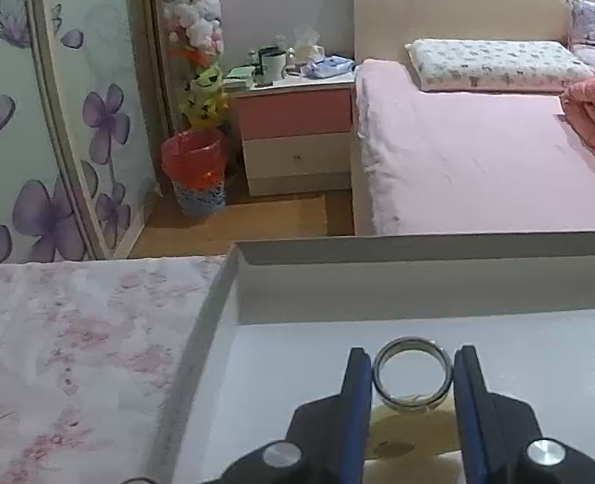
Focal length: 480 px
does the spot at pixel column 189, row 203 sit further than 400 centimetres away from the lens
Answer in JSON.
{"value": false}
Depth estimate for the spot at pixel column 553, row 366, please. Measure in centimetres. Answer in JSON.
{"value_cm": 19.0}
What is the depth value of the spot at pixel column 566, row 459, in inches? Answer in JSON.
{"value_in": 2.6}
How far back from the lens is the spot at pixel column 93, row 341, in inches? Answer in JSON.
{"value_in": 9.8}
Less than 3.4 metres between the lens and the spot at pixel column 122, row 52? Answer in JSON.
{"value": true}
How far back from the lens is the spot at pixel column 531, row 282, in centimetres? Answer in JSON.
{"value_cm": 22.5}
